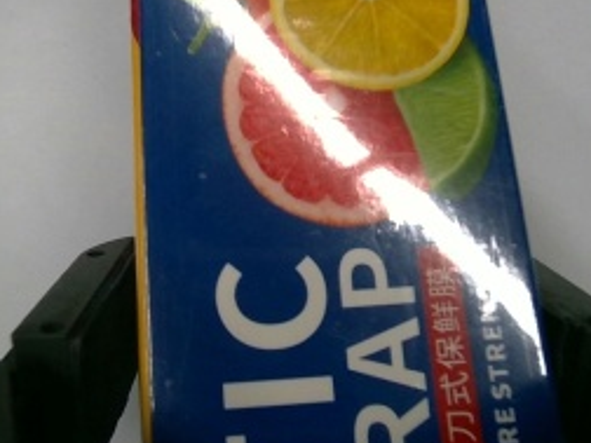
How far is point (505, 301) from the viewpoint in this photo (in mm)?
73

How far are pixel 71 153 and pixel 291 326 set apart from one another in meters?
0.096

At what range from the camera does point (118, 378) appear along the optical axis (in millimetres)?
79

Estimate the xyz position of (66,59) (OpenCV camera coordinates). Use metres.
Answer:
(-0.064, -0.046, 0.139)

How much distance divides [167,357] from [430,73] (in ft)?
0.184

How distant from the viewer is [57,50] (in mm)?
139

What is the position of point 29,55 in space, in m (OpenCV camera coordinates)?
(-0.075, -0.047, 0.138)

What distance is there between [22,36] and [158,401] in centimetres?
12.1

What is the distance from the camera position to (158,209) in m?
0.072

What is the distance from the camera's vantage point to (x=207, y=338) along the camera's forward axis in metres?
0.068

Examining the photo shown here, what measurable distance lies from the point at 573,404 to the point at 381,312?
0.033 meters

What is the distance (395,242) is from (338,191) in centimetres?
1.1

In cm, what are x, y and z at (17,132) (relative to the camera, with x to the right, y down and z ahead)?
(-7.7, -2.5, 13.5)

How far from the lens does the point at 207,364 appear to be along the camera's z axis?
0.222 ft

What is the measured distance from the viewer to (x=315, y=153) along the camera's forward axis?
74 mm

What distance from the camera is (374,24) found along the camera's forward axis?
8.0 centimetres

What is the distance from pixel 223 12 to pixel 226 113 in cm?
1.7

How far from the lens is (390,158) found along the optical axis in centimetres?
7.5
